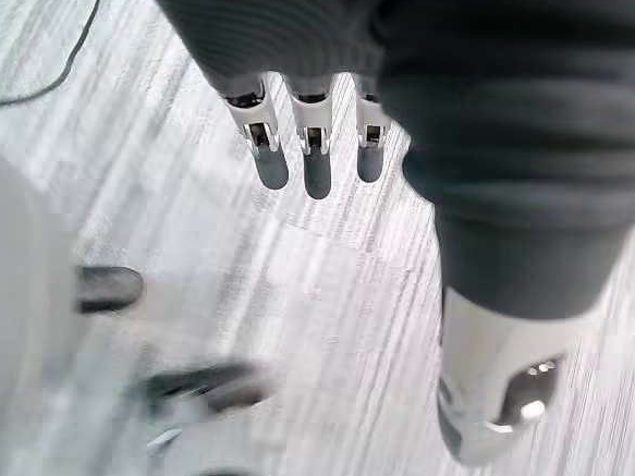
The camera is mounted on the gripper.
200 centimetres: is pixel (594, 351) farther than that from the camera? Yes or no?

No.

Find the depth of pixel (336, 199).

67.6 centimetres.

How far from the camera would you say pixel (154, 148) is?

59.9 centimetres.

Need to know how much deeper pixel (324, 247) is than pixel (196, 322).

9.1 centimetres.

If I drew a straight line from pixel (94, 183) to pixel (324, 247), how long would it be?

42.0 centimetres.

